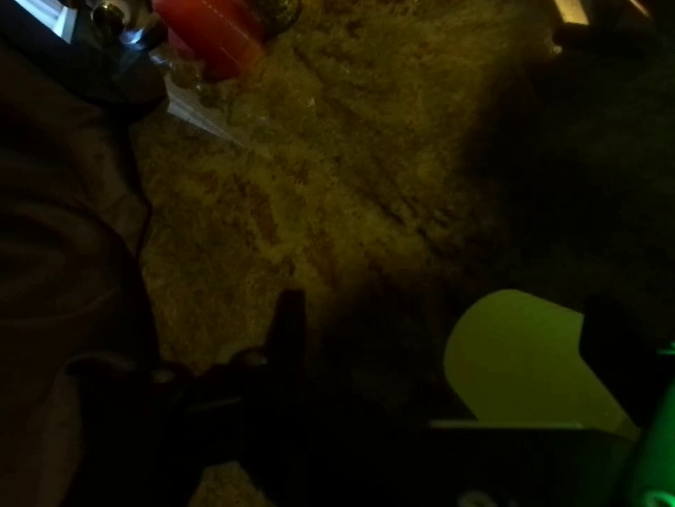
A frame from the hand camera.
The distance between the lens and point [408, 213] is 35.2 cm.
The distance between the lens and point [251, 263] is 43.9 cm.
The distance between the lens and point [549, 39] is 33.6 cm.
